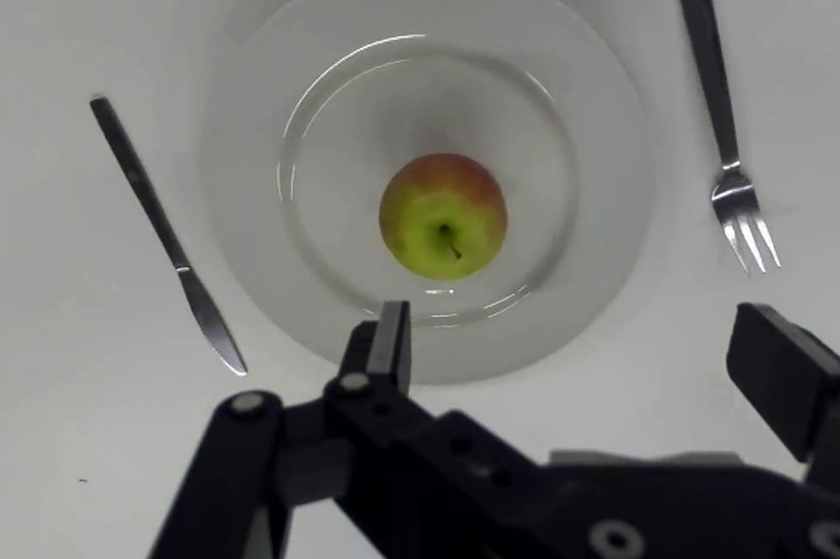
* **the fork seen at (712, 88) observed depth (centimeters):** 32.2
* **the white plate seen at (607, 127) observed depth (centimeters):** 32.0
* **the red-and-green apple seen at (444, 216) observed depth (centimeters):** 28.6
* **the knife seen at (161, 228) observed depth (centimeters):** 37.3
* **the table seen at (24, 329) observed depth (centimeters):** 41.0
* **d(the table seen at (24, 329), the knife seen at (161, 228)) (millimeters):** 138
